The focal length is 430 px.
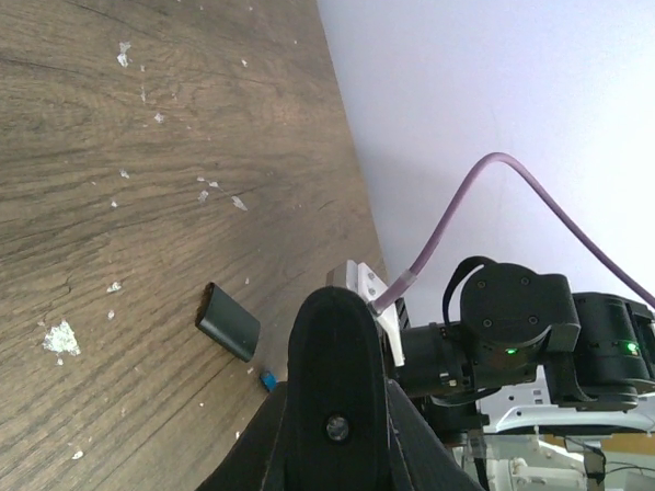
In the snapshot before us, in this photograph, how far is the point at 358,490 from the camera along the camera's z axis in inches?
2.52

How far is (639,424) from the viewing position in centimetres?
46.1

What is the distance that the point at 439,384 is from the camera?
0.33m

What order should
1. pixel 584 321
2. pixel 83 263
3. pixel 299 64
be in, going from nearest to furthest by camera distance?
pixel 83 263 → pixel 584 321 → pixel 299 64

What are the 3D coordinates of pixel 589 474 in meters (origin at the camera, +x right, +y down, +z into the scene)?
(0.536, 0.466, 0.854)

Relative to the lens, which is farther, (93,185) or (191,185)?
(191,185)

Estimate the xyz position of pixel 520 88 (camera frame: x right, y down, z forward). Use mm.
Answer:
(320, -260, 703)

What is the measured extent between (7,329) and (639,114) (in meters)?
0.82

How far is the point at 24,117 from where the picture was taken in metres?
0.23

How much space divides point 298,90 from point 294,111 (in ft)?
0.14

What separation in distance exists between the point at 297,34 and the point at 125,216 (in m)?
0.45

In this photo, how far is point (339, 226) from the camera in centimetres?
62.1

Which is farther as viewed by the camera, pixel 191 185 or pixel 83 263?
pixel 191 185

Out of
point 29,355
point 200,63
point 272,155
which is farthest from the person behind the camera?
point 272,155

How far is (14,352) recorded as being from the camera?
20.0 centimetres

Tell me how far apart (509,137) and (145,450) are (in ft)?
2.31

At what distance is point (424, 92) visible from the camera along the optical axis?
75.2 cm

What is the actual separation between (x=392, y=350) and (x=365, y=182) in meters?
0.54

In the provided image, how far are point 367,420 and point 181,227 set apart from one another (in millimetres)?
281

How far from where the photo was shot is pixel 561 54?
67.0 cm

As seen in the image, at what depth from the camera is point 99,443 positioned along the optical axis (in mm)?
229

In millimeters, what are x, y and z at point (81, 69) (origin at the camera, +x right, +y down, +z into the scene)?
(-152, -108, 265)

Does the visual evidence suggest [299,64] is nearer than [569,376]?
No
